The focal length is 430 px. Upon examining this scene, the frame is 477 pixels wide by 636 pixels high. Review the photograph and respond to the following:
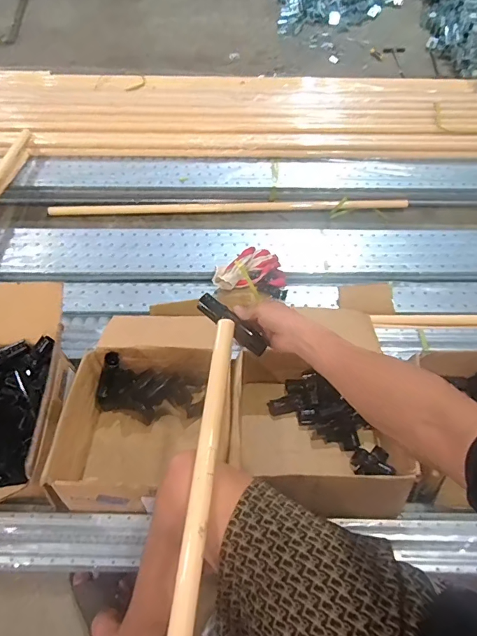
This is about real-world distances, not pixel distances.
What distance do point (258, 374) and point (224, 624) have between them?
533mm

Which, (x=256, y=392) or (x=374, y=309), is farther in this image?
(x=374, y=309)

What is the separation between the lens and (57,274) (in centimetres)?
117.0

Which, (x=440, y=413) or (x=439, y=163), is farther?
(x=439, y=163)

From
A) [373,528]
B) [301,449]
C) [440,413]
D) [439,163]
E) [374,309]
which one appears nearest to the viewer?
[440,413]

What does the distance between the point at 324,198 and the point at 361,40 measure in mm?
1156

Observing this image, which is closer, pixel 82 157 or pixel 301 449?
pixel 301 449

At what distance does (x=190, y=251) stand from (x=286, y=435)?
1.922 feet

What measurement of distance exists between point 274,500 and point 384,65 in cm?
197.4

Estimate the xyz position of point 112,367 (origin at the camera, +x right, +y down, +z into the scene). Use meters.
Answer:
(-0.276, 0.108, 0.931)

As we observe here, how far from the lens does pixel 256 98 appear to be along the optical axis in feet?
4.927

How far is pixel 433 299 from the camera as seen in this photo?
3.727 ft

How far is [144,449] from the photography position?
89.2cm

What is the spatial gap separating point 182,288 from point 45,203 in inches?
22.96

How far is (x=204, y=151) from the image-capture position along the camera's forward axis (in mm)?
1431

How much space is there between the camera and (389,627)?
0.439m

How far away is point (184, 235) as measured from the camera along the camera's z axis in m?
1.256

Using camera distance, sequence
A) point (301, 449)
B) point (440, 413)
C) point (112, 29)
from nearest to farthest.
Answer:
point (440, 413) → point (301, 449) → point (112, 29)

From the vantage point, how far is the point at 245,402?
96.6 centimetres

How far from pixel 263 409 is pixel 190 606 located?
1.675ft

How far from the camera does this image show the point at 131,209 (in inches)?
54.93

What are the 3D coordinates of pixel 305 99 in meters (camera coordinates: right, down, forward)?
(0.247, -0.808, 1.571)

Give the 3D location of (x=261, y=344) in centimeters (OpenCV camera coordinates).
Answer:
(3.7, 4.1, 67.0)
